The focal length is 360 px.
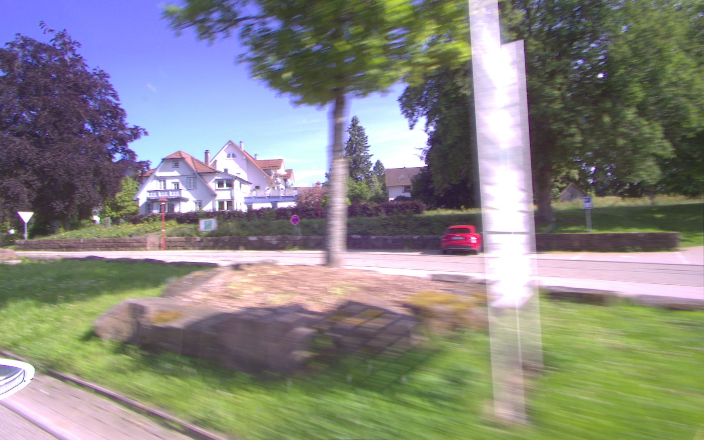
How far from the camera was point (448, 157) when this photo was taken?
25793mm

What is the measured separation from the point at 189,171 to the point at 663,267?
4508cm

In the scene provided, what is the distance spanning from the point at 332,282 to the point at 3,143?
110ft

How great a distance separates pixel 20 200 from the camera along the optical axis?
26337 millimetres

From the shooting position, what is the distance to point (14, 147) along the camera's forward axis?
1024 inches

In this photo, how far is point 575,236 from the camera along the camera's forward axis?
19.3 meters

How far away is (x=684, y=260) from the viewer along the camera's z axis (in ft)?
45.9

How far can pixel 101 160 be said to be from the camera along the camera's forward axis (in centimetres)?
3044

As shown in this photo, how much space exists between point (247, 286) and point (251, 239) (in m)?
21.0

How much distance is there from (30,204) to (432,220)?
98.3 ft

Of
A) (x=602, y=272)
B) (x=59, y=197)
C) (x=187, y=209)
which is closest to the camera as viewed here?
(x=602, y=272)

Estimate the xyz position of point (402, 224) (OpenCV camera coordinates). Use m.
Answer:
(3.68, -0.11, 26.53)

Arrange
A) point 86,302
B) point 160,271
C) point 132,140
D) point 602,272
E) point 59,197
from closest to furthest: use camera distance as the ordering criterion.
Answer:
point 86,302, point 160,271, point 602,272, point 59,197, point 132,140

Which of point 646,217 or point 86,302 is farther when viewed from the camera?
point 646,217

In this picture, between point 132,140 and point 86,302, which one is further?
point 132,140

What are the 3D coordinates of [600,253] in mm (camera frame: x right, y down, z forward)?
(12400, 1294, 17986)

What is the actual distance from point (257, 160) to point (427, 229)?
4867 cm

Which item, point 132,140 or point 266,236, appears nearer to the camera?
point 266,236

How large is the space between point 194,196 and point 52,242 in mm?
19253

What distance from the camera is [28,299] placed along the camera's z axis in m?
5.84

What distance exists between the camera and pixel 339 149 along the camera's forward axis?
5.91m

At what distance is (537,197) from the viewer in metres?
23.3

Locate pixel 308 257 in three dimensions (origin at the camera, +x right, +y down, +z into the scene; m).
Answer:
(-2.00, 1.36, 16.40)
